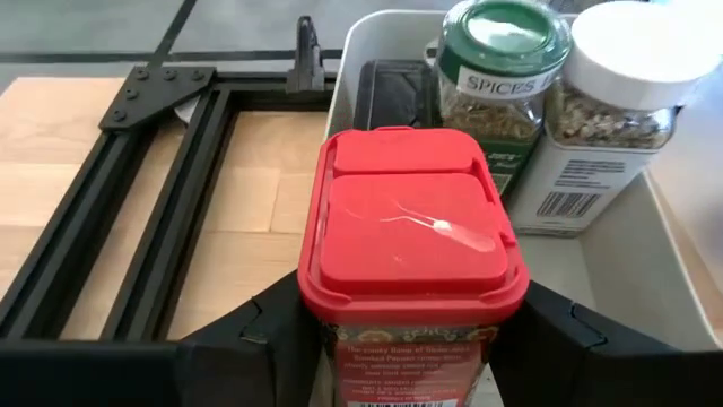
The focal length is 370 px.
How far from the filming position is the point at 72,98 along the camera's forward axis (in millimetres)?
274

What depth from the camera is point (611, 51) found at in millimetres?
119

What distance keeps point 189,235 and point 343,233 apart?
158 millimetres

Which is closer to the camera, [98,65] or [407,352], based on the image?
[407,352]

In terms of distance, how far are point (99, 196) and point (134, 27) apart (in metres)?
2.093

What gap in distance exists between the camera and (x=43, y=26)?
1831 mm

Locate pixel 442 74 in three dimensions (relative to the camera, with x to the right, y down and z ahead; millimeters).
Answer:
(28, -48, 131)

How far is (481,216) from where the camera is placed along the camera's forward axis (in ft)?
0.259

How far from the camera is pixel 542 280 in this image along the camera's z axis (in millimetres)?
187

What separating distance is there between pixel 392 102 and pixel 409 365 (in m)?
0.097

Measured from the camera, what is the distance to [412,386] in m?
0.092

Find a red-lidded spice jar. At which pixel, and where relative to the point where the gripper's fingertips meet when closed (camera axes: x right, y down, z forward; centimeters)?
(409, 242), offset (-0.1, -1.2, -3.5)

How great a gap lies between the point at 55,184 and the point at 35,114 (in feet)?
0.259

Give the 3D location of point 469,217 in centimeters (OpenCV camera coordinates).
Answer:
(2.2, 0.2, 7.9)

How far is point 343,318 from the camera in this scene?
0.072m

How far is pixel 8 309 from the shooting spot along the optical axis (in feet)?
0.566

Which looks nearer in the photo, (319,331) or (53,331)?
(319,331)

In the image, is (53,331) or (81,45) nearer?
(53,331)
